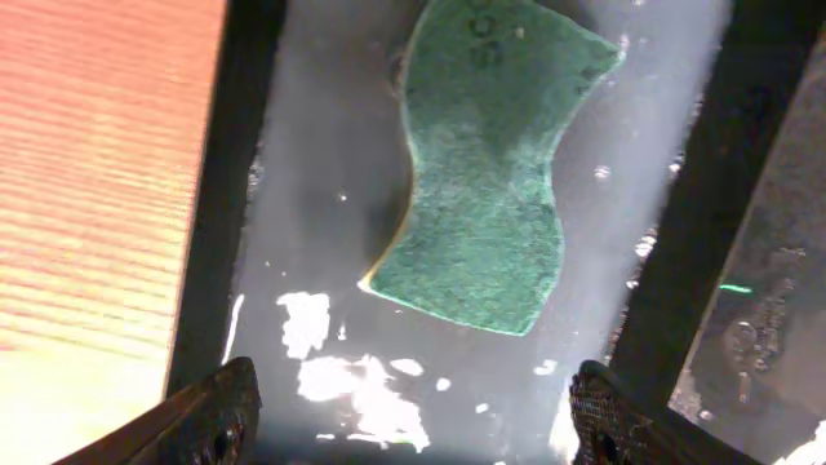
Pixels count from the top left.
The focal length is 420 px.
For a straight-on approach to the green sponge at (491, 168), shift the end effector three centimetres right and three centimetres up.
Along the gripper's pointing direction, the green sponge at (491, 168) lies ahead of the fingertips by eight centimetres.
